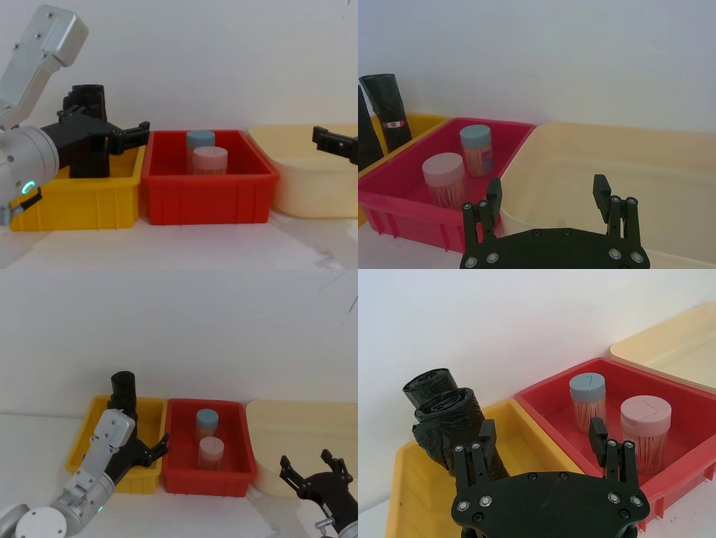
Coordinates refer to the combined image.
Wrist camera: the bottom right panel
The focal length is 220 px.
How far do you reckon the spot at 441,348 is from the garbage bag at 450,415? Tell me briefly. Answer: Best guess: 15.9 centimeters.
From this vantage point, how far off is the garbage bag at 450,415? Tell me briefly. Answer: Estimated at 16.5 centimeters.
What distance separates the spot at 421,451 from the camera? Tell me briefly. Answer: 31.9 centimeters from the camera.
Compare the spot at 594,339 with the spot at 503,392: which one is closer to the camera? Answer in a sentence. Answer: The spot at 503,392 sits closer.
